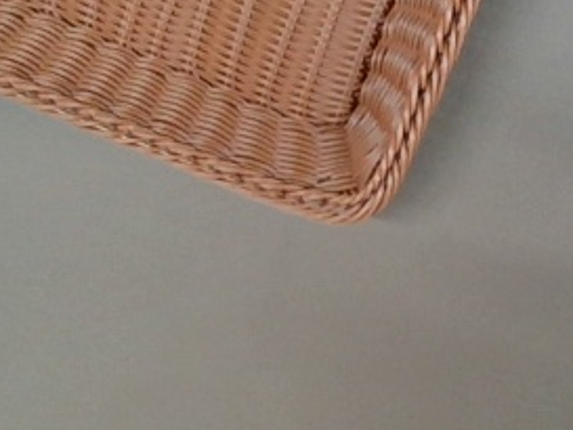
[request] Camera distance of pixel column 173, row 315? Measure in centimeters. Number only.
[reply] 54.0
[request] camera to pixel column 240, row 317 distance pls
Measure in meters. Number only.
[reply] 0.534
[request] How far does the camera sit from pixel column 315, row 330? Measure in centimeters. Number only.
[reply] 53.1
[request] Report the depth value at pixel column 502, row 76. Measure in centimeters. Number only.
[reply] 46.5
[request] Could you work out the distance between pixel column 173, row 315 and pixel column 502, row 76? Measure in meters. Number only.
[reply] 0.257
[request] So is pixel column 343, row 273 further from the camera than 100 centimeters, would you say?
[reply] No.
